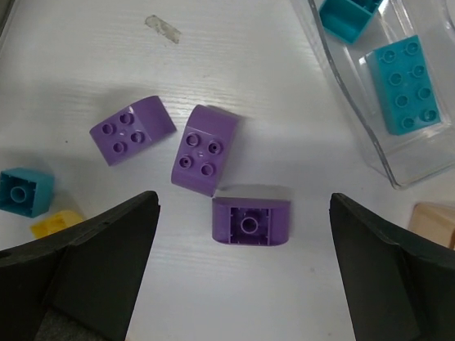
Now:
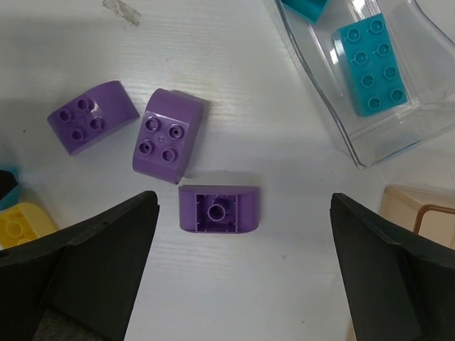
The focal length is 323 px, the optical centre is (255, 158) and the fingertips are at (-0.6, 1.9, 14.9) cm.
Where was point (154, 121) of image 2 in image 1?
[194, 136]
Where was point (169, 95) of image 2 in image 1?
[209, 111]
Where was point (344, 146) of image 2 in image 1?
[379, 165]
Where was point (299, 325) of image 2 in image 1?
[324, 336]
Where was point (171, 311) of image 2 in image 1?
[201, 319]
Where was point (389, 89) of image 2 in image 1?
[422, 109]
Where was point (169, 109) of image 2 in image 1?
[208, 125]
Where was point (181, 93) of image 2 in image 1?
[218, 109]
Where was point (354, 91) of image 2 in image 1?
[388, 110]
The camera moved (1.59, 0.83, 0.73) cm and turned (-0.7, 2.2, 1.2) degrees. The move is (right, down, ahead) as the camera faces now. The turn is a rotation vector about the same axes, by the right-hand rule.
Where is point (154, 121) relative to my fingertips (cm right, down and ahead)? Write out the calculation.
Match in image 1: (194, 136)
Lens distortion: small
Corrected for the turn = (194, 136) rotated by (0.7, -2.2, -1.2) degrees = (181, 133)
Shift in x = 181 - 154 = 27 px
Pixels from centre = 181 - 255 = -74 px
Depth = (focal length * move right - pixels from centre * move ahead) / shift = (323 * 1.59 - (-74) * 0.73) / 27 = (513.57 - (-54.02)) / 27 = 567.59 / 27 = 21.0 cm
Right of the camera = (x - centre x) * depth / focal length = (154 - 255) * 21.0 / 323 = -6.6 cm
Down from the camera = (y - centre y) * depth / focal length = (121 - 158) * 21.0 / 323 = -2.4 cm
Offset = (right, down, depth) - fingertips = (-6.6, -2.4, 21.0) - (-0.6, 1.9, 14.9) = (-6.0, -4.3, 6.1) cm
Would closing now pinch that exact spot? no
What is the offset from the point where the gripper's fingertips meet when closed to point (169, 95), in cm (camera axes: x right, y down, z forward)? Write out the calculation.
Match in image 1: (209, 111)
Lens distortion: small
Corrected for the turn = (209, 111) rotated by (0.7, -2.2, -1.2) degrees = (195, 108)
Shift in x = 195 - 169 = 26 px
Pixels from centre = 195 - 255 = -60 px
Depth = (focal length * move right - pixels from centre * move ahead) / shift = (323 * 1.59 - (-60) * 0.73) / 26 = (513.57 - (-43.8)) / 26 = 557.37 / 26 = 21.4 cm
Right of the camera = (x - centre x) * depth / focal length = (169 - 255) * 21.4 / 323 = -5.7 cm
Down from the camera = (y - centre y) * depth / focal length = (95 - 158) * 21.4 / 323 = -4.2 cm
Offset = (right, down, depth) - fingertips = (-5.7, -4.2, 21.4) - (-0.6, 1.9, 14.9) = (-5.1, -6.1, 6.5) cm
Would closing now pinch that exact spot? no
